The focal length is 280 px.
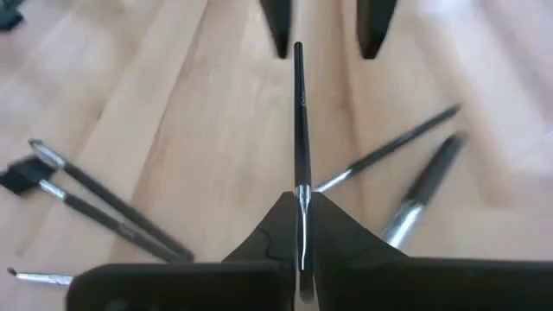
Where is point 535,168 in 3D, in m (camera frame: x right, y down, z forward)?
(0.163, 0.007, 0.174)

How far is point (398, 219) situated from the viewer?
6.00 inches

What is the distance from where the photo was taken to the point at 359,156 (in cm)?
18.0

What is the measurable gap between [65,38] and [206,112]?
17.4cm

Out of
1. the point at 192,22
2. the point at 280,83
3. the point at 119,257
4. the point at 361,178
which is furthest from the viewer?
the point at 192,22

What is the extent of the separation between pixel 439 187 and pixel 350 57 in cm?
12.9

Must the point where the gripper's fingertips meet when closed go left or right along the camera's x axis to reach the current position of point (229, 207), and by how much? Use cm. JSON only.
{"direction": "left", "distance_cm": 3.7}

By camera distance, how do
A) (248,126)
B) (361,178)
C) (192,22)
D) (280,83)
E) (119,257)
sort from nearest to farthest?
(119,257) → (361,178) → (248,126) → (280,83) → (192,22)

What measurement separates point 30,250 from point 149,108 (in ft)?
0.362

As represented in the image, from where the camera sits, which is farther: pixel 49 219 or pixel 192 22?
pixel 192 22

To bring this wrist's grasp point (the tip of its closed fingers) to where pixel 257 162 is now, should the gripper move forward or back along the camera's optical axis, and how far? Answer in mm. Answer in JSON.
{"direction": "forward", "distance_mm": 70}

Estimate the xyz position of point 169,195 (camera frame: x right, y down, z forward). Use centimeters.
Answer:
(-6.2, 2.3, 16.7)

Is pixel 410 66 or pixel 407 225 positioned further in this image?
pixel 410 66

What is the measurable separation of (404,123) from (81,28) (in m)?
0.302

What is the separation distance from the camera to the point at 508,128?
0.192m

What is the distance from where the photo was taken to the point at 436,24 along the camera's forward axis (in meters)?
0.262

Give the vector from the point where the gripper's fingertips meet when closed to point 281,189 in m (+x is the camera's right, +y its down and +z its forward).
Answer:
(-0.007, 0.001, 0.059)

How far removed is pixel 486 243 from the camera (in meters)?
0.148

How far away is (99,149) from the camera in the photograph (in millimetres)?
187

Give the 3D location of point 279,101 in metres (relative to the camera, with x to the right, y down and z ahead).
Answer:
(0.004, -0.041, 0.209)

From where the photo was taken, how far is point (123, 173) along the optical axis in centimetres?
17.6

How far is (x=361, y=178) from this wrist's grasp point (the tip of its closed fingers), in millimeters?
76

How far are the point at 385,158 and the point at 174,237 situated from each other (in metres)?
0.135

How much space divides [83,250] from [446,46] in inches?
12.13

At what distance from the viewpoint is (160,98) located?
21.2 centimetres

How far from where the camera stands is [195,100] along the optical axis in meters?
0.210
